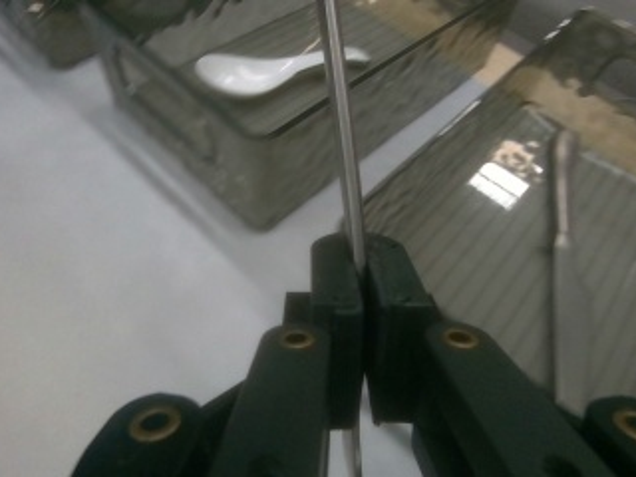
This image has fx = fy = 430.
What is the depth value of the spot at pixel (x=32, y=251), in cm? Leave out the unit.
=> 22.6
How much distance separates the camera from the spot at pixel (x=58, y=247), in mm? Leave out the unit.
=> 229
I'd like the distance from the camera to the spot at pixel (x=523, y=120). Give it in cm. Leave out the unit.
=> 32.8
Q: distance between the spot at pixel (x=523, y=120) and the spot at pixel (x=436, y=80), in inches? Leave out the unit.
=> 3.4
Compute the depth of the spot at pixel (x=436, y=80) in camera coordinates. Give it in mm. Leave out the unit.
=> 292
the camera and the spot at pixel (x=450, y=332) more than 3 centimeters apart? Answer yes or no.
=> Yes.
